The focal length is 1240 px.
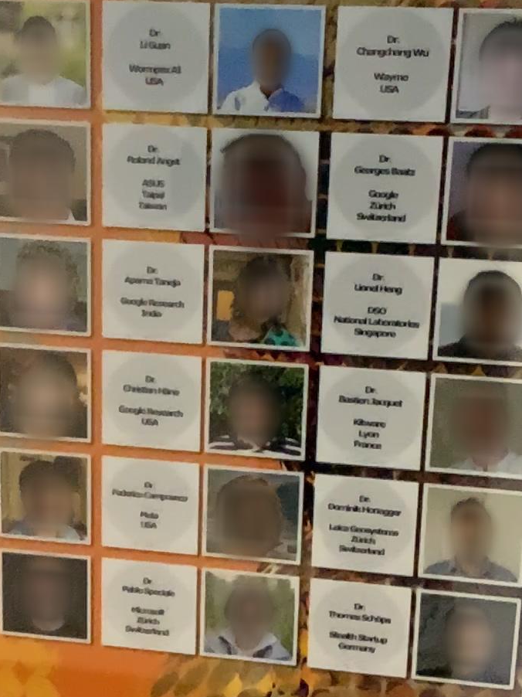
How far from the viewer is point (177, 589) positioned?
2.99 feet

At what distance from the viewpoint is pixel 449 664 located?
907mm

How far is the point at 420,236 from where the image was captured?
0.81 meters

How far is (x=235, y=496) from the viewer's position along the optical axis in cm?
88

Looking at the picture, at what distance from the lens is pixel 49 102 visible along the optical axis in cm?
81

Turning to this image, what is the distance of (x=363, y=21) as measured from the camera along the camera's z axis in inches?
30.4

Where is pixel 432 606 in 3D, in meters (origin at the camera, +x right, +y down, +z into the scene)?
(0.12, 0.18, 0.89)

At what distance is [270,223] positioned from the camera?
0.82m

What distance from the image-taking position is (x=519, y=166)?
0.79 m

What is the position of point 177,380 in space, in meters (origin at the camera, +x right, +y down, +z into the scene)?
(-0.06, 0.02, 0.86)

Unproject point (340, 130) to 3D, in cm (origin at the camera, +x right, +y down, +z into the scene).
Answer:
(5, -14, 80)

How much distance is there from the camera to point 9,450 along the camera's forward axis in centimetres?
89

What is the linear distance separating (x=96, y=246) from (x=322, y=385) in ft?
0.59
